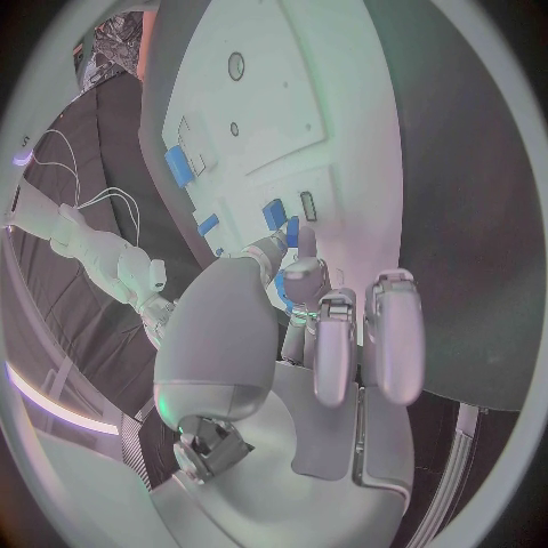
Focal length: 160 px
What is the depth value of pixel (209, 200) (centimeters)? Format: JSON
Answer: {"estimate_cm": 25.5}
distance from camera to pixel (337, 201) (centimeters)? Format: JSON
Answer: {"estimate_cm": 11.5}
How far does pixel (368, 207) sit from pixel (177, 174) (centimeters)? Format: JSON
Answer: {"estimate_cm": 29.3}
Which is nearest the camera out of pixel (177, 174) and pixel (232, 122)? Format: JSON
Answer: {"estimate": "pixel (232, 122)"}
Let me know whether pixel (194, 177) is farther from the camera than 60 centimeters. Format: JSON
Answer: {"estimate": false}
